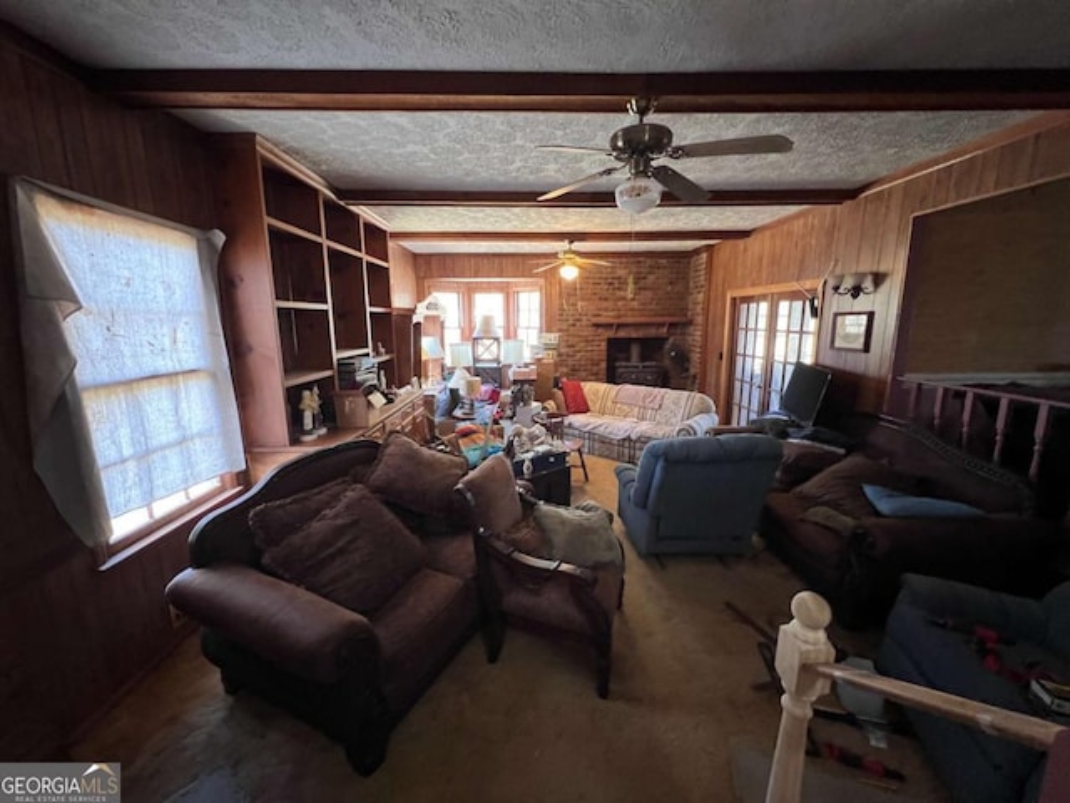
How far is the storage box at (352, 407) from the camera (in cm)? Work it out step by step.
Edges: (353, 389), (353, 429)
Actual size ≈ 29.5 cm
Size in the image = 429 − 389 = 40 px
Focal length ≈ 420 px
Depth = focal length × actual size / size in the image = 420 × 29.5 / 40 = 309.8 cm
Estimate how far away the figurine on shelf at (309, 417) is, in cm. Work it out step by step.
Edges: (309, 388), (306, 440)
Actual size ≈ 35.4 cm
Size in the image = √((309 − 306)² + (440 − 388)²) = 52 px
Depth = focal length × actual size / size in the image = 420 × 35.4 / 52 = 285.9 cm
